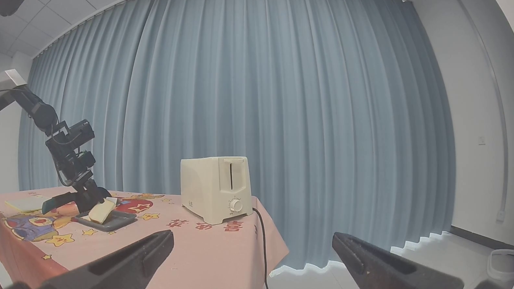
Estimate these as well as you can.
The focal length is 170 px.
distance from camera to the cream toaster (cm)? 38.4
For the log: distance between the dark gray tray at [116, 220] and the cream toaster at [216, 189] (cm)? 28.4
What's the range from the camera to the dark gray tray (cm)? 34.4
